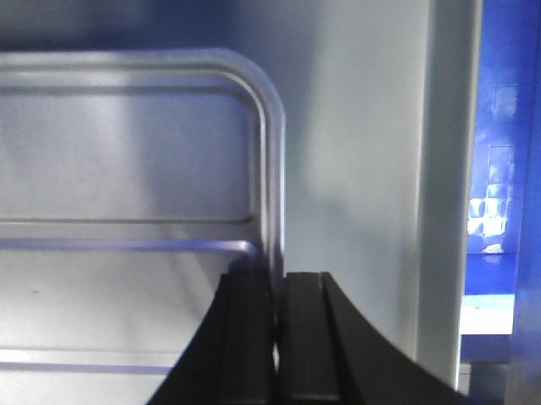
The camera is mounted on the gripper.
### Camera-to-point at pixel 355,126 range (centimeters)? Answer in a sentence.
It's 15.6cm away.

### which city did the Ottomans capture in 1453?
They captured Constantinople.

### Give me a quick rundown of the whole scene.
A smooth grey structure with raised rims fills most of the view, with a rounded corner near the middle. Dark gripper fingers come in from the bottom, and there's a bright blue area along the right side. The image is fairly blurry.

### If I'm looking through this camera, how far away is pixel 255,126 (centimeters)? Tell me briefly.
Depth: 10.9cm.

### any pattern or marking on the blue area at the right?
Yes, it has faint grid-like lines with a shiny, whitish patch of reflected light.

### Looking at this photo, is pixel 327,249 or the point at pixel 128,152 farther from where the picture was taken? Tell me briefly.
Pixel 327,249, I'd say.

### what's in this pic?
A blurry close-up of a grey, rimmed, tray-like structure with dark gripper fingers in front of it and something blue off to the right.

